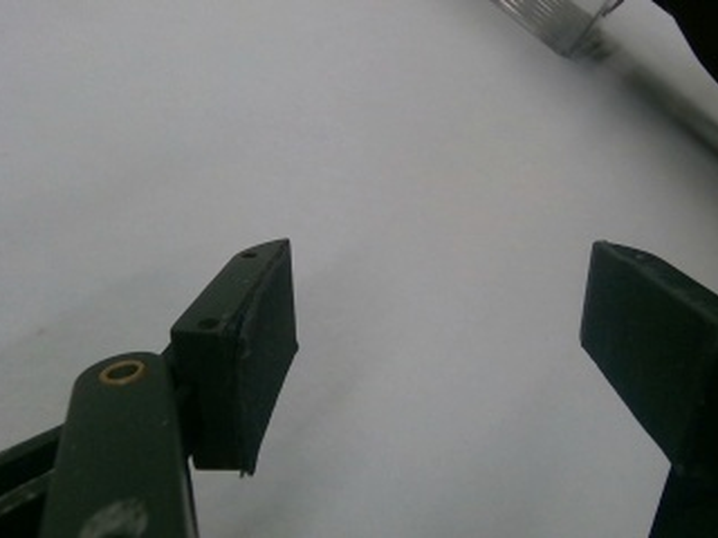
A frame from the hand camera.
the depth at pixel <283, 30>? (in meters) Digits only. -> 0.252
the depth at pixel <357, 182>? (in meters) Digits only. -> 0.213
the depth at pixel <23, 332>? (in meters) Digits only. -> 0.143
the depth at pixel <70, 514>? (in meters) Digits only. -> 0.048
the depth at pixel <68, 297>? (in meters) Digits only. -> 0.152
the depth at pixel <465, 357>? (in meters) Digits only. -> 0.184
